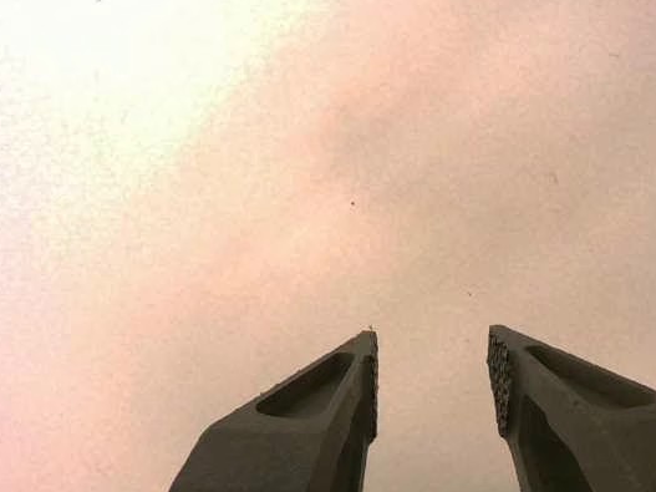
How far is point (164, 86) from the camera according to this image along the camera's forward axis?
284mm

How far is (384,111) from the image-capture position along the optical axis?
10.75 inches

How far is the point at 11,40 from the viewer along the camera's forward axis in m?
0.29

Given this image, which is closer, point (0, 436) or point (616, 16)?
point (616, 16)

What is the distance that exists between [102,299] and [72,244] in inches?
1.33

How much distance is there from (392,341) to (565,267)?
0.344ft

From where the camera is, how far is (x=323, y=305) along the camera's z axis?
30.3 centimetres

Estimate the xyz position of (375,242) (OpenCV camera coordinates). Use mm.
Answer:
(26, -2, 290)

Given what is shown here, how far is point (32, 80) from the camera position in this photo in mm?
291

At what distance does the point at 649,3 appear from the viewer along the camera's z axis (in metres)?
0.24

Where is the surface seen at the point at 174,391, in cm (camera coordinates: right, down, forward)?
(-8.8, 8.6, 32.8)

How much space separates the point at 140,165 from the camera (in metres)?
0.30

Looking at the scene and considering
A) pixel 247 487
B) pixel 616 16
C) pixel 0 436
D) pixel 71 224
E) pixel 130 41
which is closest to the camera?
pixel 247 487

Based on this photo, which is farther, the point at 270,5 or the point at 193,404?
the point at 193,404

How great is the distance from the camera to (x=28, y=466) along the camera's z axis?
0.35 meters

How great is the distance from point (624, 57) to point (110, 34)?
25.4 cm

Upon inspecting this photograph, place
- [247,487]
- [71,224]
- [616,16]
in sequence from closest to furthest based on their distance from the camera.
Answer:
[247,487] → [616,16] → [71,224]

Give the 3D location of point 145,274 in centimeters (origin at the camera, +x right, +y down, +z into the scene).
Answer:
(-9.9, 1.6, 31.1)

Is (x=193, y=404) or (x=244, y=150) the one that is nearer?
(x=244, y=150)

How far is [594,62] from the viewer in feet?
0.83

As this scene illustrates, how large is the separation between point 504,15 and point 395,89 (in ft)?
0.21

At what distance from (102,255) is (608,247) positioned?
0.903ft

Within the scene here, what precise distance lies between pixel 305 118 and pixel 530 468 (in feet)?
0.69
